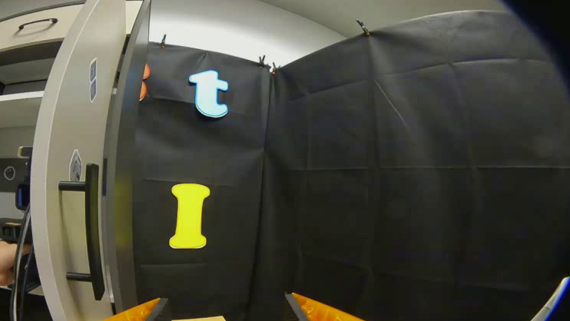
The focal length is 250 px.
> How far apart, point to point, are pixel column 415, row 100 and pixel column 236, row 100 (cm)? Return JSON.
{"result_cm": 83.1}
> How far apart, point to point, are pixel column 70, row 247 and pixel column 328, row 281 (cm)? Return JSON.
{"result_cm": 86.1}
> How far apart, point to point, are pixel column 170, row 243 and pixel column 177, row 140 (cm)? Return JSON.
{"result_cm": 51.3}
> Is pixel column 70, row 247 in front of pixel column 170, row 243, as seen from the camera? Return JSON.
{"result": true}
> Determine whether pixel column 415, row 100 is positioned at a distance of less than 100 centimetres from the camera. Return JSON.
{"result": true}
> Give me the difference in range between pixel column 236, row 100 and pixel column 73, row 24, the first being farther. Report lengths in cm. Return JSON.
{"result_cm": 105.6}
